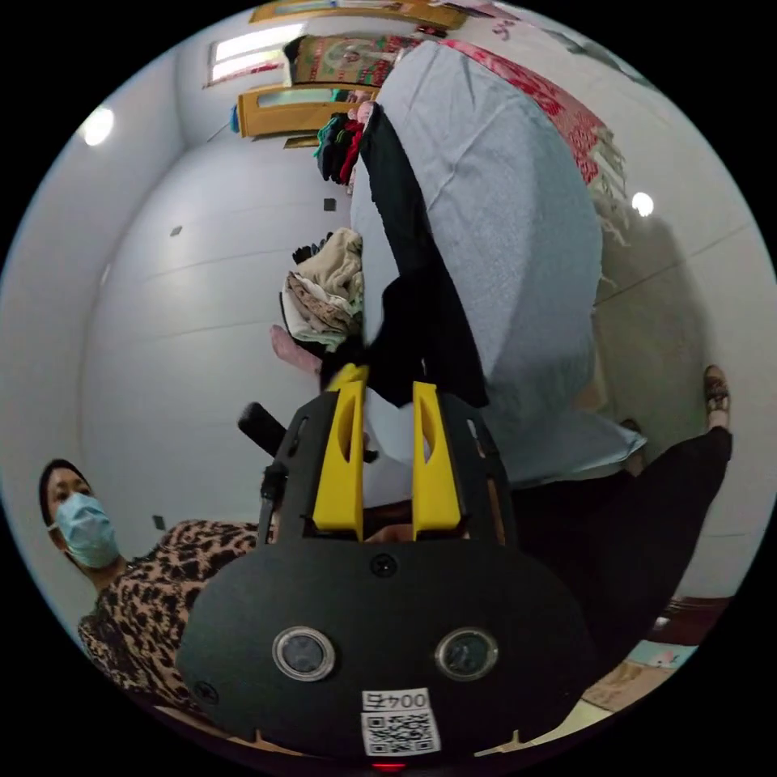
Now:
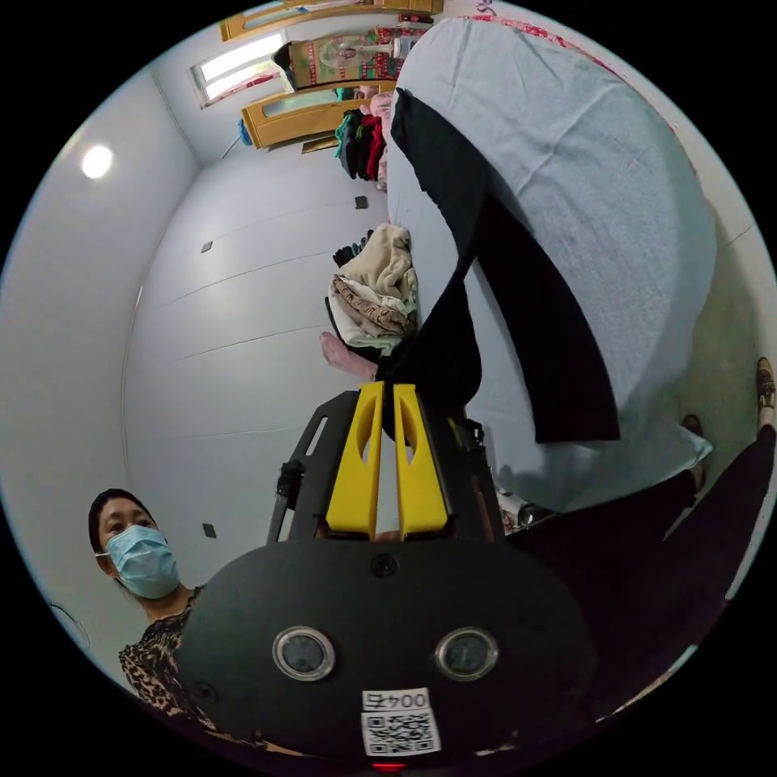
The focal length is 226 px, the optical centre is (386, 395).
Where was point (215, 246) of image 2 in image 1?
[185, 231]
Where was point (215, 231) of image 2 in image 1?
[188, 216]
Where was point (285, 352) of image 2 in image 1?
[239, 343]
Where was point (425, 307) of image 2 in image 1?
[369, 308]
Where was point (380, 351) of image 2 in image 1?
[325, 347]
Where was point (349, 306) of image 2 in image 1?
[299, 302]
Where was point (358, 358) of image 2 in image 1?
[305, 353]
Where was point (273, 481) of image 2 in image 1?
[220, 471]
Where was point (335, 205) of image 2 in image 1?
[305, 205]
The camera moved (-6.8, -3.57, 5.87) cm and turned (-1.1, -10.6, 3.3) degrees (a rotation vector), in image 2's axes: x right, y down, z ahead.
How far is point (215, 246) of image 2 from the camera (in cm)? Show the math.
In image 1: (185, 231)
Lens distortion: too large to triangulate
Depth ≈ 124.8 cm
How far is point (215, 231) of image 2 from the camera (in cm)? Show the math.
In image 1: (188, 216)
Lens distortion: too large to triangulate
Depth ≈ 125.1 cm
